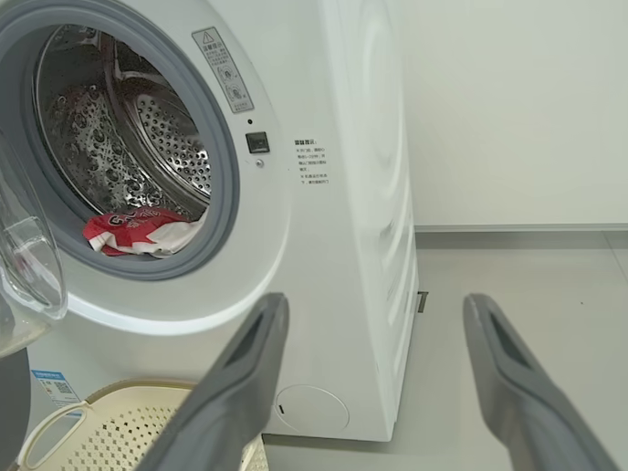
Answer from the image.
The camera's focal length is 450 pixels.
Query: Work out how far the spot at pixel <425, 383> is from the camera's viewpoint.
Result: about 28.1 inches
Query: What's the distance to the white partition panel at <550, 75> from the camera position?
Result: about 33.1 inches
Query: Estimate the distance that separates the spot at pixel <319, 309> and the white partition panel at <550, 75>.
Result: about 26.1 inches
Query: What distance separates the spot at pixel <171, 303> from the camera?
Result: about 23.7 inches
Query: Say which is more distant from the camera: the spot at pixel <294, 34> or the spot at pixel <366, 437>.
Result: the spot at pixel <366, 437>
